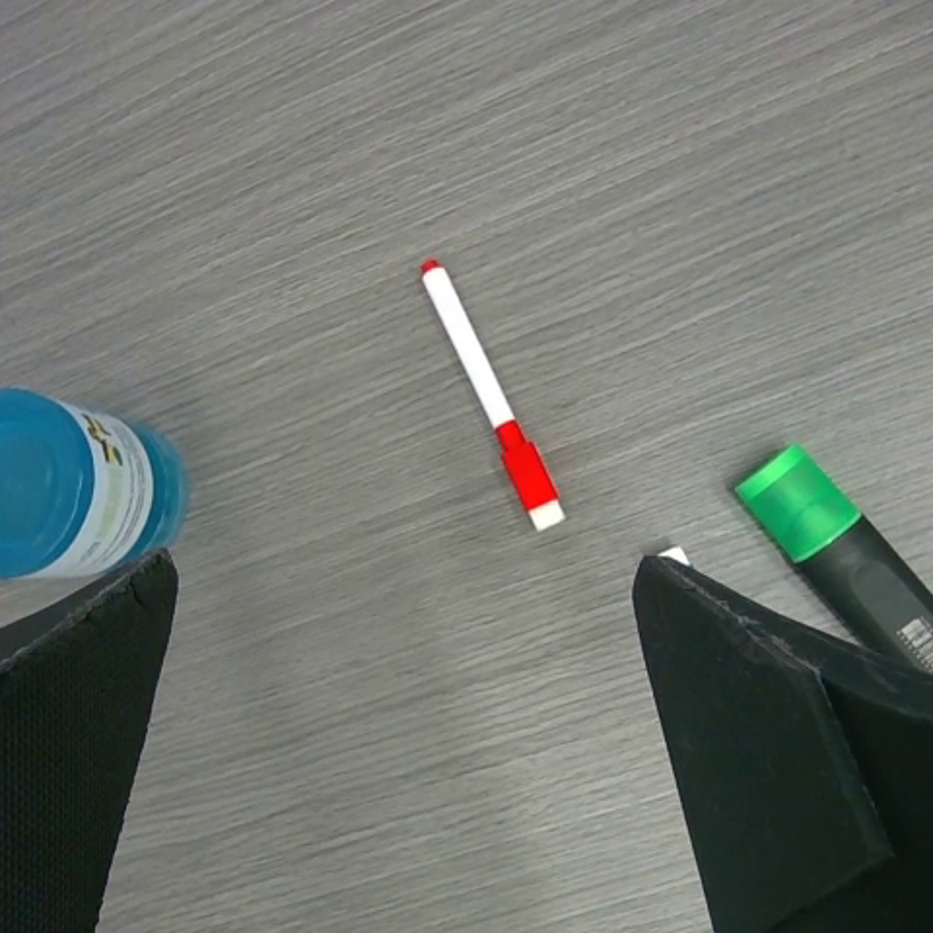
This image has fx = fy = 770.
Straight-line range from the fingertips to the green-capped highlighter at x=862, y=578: 6.9in.
